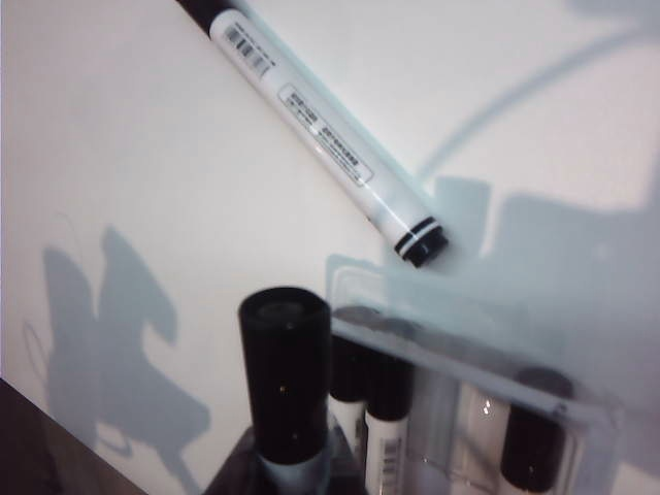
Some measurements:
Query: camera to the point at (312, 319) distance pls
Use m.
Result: 0.076 meters
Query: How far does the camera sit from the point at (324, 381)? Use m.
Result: 0.082 meters
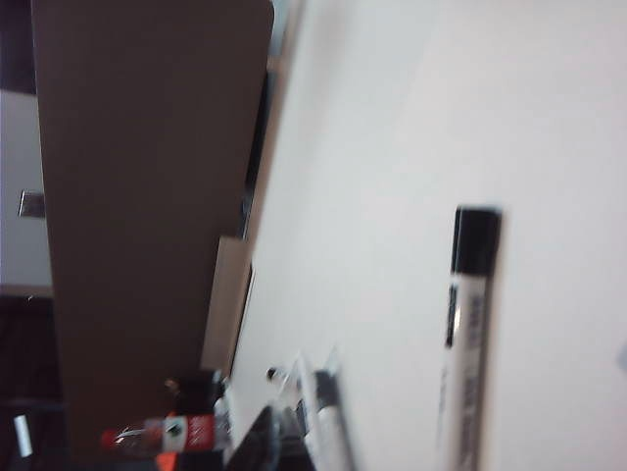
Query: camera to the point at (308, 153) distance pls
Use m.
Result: 0.486 meters
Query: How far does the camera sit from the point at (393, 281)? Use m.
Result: 0.273 meters
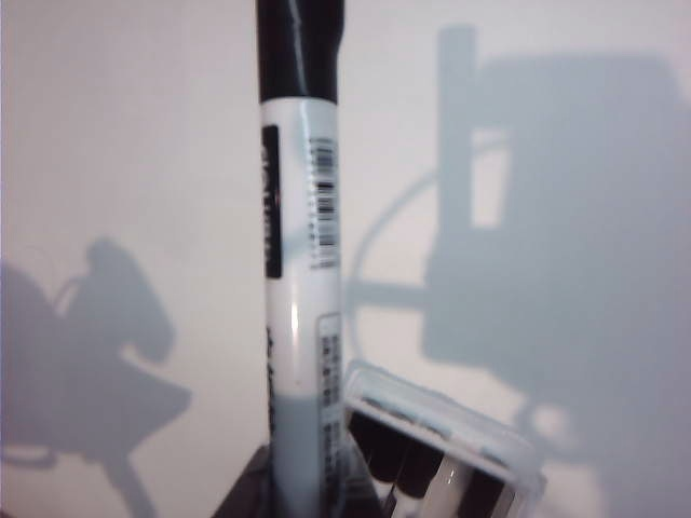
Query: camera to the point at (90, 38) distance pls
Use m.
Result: 0.295 meters
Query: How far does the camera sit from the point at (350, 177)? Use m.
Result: 0.249 meters
